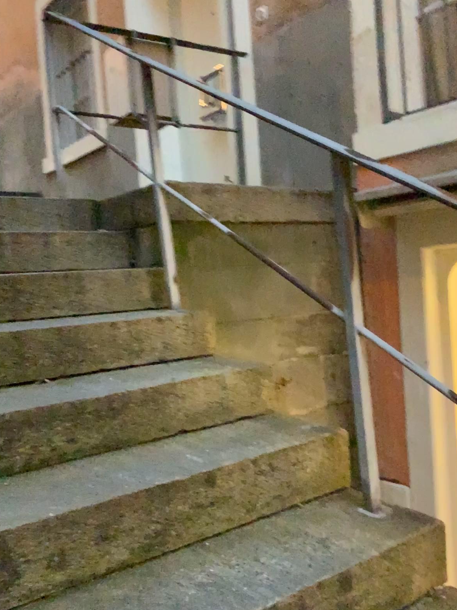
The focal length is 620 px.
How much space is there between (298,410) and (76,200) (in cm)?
143

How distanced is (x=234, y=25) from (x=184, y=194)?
160 cm

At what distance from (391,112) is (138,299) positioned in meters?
1.58

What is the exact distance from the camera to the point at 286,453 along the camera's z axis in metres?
1.65

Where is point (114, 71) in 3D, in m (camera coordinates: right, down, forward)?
(-0.64, -1.30, 3.46)

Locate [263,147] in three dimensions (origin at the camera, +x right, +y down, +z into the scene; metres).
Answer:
(0.20, -0.89, 3.51)

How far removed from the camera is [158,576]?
128 centimetres

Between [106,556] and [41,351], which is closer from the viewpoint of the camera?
[106,556]

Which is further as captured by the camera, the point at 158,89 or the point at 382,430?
the point at 158,89

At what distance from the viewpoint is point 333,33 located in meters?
3.09

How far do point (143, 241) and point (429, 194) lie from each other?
115cm

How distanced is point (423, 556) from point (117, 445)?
0.83 metres

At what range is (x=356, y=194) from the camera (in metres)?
2.81

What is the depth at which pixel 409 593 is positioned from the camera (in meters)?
1.47

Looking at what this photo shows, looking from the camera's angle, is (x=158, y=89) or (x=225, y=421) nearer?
(x=225, y=421)

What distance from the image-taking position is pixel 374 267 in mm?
2958

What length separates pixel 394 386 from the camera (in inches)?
114

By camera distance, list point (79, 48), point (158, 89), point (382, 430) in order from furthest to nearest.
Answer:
point (158, 89)
point (79, 48)
point (382, 430)

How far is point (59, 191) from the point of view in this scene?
2.95 meters

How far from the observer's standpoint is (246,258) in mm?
2700

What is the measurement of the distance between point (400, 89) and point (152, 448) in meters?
2.35

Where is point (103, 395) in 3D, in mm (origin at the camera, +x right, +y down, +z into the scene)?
(-341, 246, 1678)

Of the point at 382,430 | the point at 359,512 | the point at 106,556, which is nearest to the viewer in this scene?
the point at 106,556
